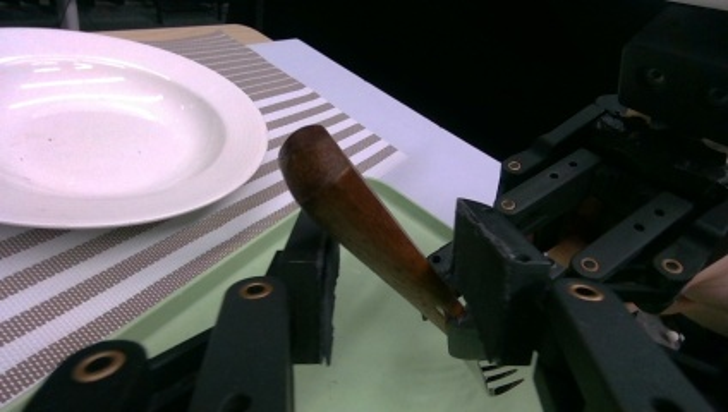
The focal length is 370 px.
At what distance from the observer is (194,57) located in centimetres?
40.2

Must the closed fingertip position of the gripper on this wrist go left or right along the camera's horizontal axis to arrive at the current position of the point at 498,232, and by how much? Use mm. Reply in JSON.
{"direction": "right", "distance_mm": 20}

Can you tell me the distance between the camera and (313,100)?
42.3 cm

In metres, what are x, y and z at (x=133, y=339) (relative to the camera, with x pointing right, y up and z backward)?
(-0.108, -0.062, -0.173)

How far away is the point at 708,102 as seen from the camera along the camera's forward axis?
12.1 cm

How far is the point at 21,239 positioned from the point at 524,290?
246mm

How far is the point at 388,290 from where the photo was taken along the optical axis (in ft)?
0.841

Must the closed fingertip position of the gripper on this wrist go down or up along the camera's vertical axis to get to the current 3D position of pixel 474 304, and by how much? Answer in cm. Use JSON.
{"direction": "down", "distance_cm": 1.7}

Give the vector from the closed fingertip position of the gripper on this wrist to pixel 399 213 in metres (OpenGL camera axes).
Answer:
(0.021, 0.001, -0.211)

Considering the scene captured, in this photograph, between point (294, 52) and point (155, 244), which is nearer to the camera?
point (155, 244)

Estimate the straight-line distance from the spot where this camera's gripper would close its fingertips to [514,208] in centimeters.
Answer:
5.3

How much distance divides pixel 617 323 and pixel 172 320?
0.636 feet

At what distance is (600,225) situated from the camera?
6.28 inches

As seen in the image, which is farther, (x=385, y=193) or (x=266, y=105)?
(x=266, y=105)

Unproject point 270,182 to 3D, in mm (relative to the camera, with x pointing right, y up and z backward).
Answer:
(-75, 19, -296)

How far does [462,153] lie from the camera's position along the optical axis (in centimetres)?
45.6

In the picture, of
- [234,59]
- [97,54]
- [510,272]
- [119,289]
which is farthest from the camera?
[234,59]

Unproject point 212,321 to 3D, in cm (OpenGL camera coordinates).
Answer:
(-8.1, -6.2, -19.8)

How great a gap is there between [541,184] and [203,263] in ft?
0.619

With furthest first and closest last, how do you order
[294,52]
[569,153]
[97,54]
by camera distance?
[294,52] > [97,54] > [569,153]

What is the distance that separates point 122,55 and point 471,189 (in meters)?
0.341

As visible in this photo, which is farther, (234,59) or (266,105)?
(234,59)

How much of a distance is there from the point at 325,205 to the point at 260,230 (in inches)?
7.66

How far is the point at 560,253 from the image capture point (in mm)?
164

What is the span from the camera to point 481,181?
422 mm

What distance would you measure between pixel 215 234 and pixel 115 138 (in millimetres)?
108

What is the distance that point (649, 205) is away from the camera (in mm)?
126
